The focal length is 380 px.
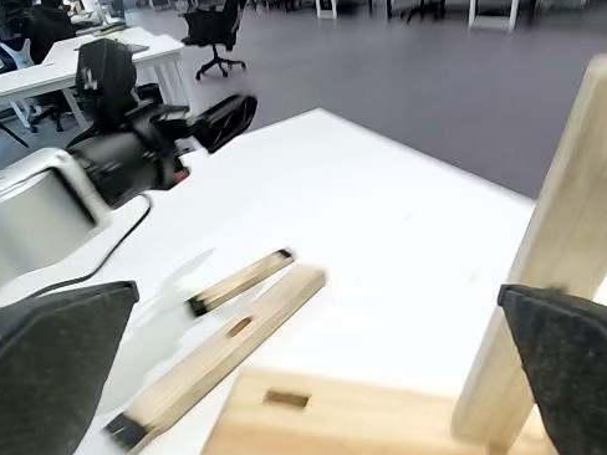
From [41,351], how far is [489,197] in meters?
0.532

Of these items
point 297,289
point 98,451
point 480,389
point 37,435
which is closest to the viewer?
point 37,435

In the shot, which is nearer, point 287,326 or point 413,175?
point 287,326

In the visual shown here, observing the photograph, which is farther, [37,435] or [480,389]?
[480,389]

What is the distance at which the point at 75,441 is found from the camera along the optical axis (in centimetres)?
7.3

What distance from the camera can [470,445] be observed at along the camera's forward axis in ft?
0.740

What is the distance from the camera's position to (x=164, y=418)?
0.295 metres

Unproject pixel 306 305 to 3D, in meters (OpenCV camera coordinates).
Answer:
(0.003, 0.084, 0.398)

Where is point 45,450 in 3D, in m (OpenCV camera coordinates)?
(-0.045, 0.039, 0.064)

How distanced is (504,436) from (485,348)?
0.077 meters

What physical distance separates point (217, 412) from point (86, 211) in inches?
7.35

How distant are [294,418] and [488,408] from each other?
0.438 feet

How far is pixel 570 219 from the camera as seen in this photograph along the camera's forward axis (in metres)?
0.134

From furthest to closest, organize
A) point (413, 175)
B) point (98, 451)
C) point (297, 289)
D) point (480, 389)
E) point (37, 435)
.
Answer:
1. point (413, 175)
2. point (297, 289)
3. point (98, 451)
4. point (480, 389)
5. point (37, 435)

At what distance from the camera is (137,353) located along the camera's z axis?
0.380 metres

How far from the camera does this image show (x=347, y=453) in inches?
9.26

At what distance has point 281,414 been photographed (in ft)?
0.887

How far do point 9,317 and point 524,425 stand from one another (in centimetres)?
27.9

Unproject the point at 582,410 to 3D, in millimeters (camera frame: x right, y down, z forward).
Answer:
(51, 33, 63)

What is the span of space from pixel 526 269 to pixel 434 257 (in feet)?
0.933

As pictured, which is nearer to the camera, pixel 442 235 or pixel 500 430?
pixel 500 430

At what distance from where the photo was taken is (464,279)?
1.281ft

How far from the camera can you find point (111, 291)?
0.295ft
